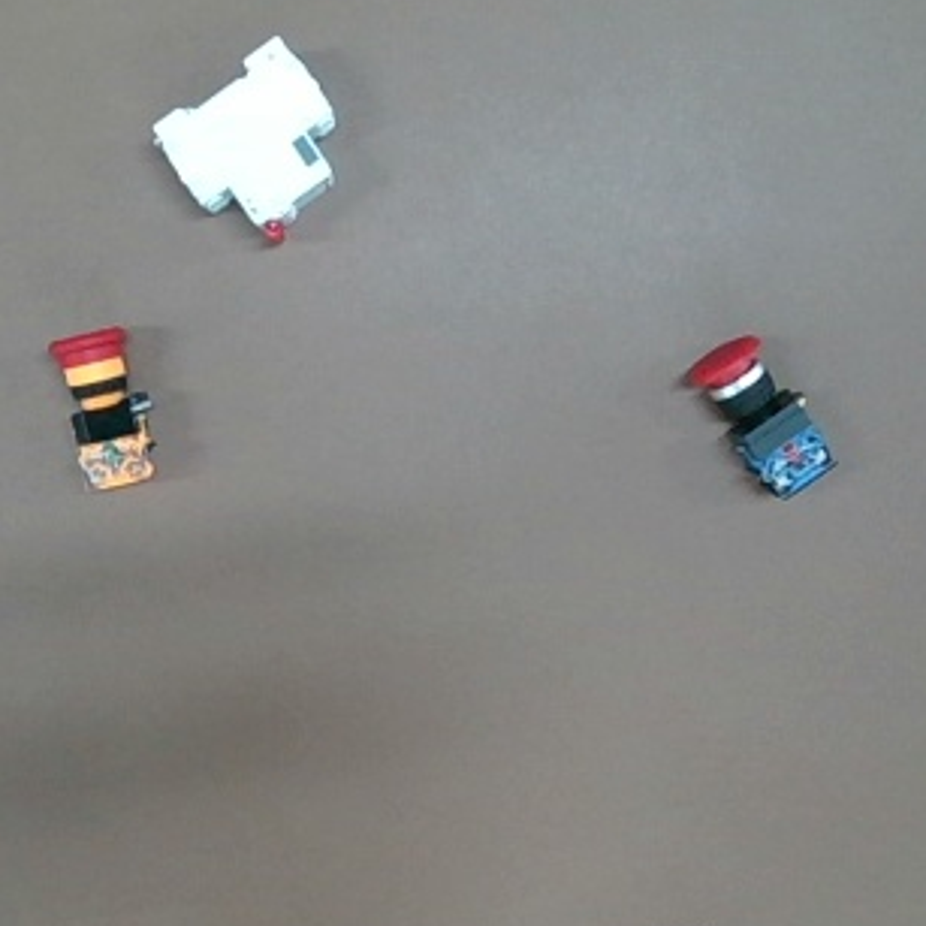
* **line length the red push button located at [767, 414] to the white breaker located at [254, 134]:** 283 mm
* **the white breaker measured width:** 78 mm
* **the orange-striped button located at [107, 408] z distance from camera:** 573 mm
